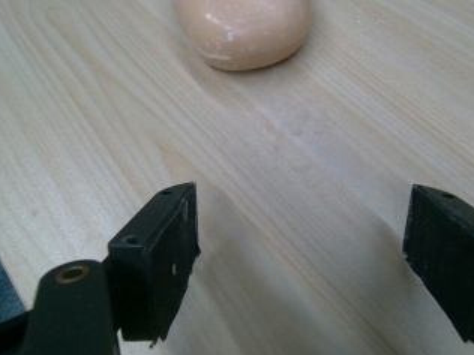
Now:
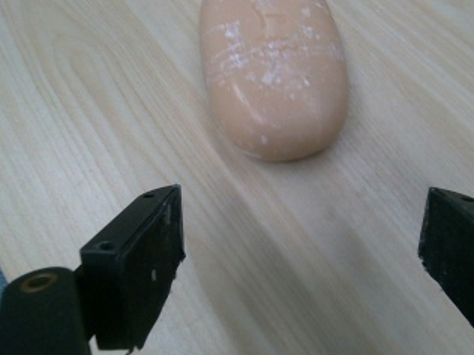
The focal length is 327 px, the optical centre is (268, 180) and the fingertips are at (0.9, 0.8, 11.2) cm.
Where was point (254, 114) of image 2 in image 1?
[217, 14]
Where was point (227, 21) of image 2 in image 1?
out of view
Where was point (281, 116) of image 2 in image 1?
[244, 11]
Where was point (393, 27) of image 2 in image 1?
out of view
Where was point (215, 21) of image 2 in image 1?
out of view
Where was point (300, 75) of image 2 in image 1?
out of view
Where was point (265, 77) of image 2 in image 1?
out of view
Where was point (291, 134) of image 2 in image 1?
[256, 27]
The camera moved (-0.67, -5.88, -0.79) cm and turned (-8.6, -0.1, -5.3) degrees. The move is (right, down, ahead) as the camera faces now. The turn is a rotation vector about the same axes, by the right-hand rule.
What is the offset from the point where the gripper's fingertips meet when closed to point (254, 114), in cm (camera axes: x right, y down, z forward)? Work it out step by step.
Same point in image 1: (217, 14)
Lens distortion: small
Corrected for the turn = (217, 14) rotated by (8.6, 0.1, 5.3) degrees = (232, -58)
Parallax in y = -58 - 114 = -172 px
Pixels from centre = -58 - 180 = -238 px
Depth = (focal length × move down - pixels from centre × move ahead) / parallax = (327 × (-5.88) - (-238) × (-0.79)) / (-172) = (-1922.76 - 188.02) / (-172) = -2110.78 / (-172) = 12.3 cm
Right of the camera = (x - centre x) × depth / focal length = (254 - 268) × 12.3 / 327 = -0.5 cm
Down from the camera = (y - centre y) × depth / focal length = (114 - 180) × 12.3 / 327 = -2.5 cm
Offset = (right, down, depth) - fingertips = (-0.5, -2.5, 12.3) - (0.9, 0.8, 11.2) = (-1.4, -3.3, 1.1) cm
Between the fingers? no
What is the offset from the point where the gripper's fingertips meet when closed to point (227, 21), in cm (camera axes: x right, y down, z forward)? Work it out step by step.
Same point in image 1: out of view, so can't triangulate
Depth ≈ 12.9 cm
Right of the camera = (x - centre x) × depth / focal length = (227 - 268) × 12.9 / 327 = -1.6 cm
Down from the camera = (y - centre y) × depth / focal length = (21 - 180) × 12.9 / 327 = -6.3 cm
Offset = (right, down, depth) - fingertips = (-1.6, -6.3, 12.9) - (0.9, 0.8, 11.2) = (-2.5, -7.1, 1.7) cm
Between the fingers? no
